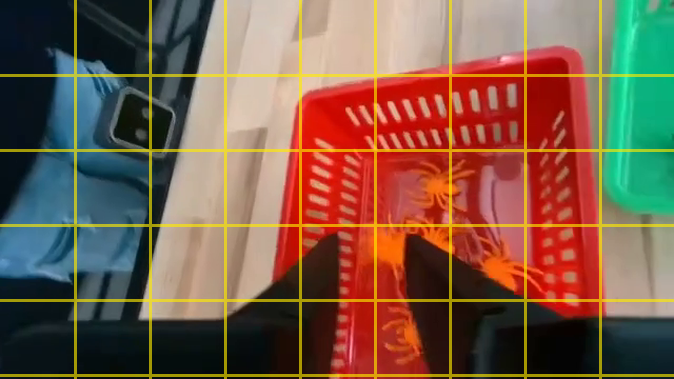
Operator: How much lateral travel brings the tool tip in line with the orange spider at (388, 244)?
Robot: 0.5 inches right.
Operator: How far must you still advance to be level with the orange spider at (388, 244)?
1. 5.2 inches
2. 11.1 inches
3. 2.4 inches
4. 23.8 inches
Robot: 3.
